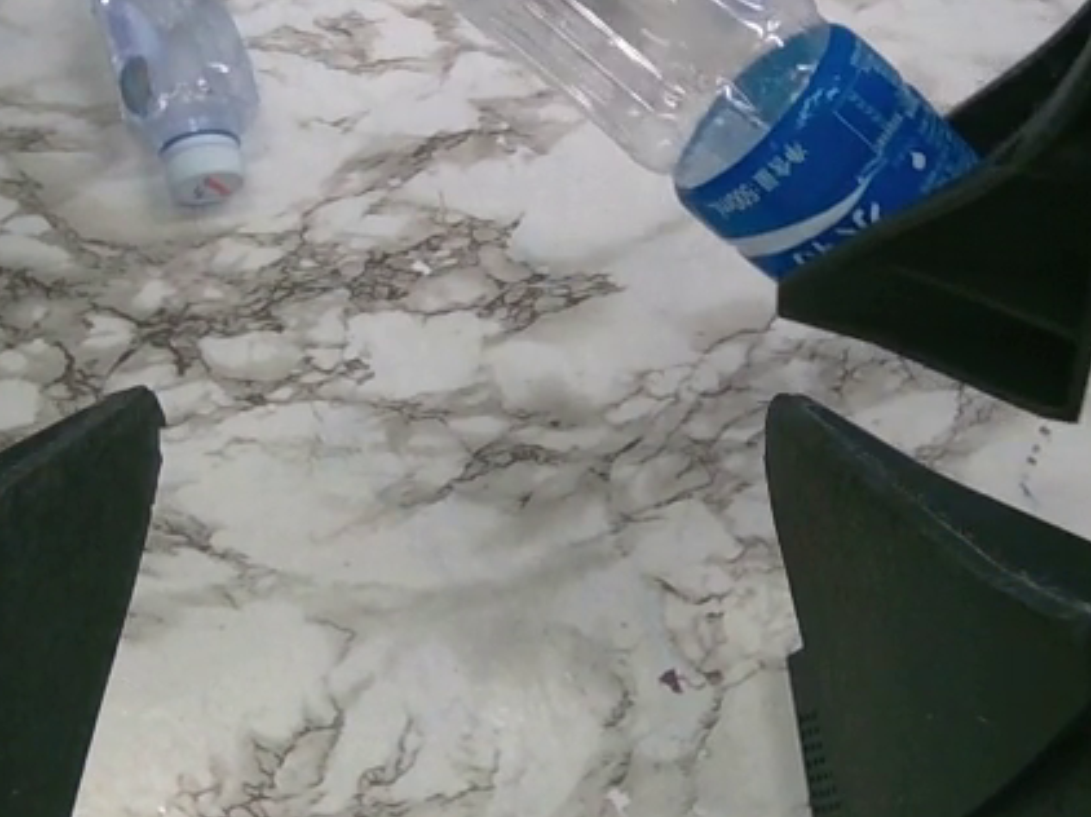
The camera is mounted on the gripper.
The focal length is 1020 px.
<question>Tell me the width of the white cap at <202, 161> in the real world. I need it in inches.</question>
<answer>That'd be about 1.2 inches.</answer>
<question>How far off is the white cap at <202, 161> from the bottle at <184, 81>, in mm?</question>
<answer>My estimate is 41 millimeters.</answer>
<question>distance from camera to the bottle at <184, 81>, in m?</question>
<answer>The depth is 0.432 meters.</answer>
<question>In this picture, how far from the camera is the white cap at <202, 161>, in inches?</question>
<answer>It's roughly 16.4 inches from the lens.</answer>
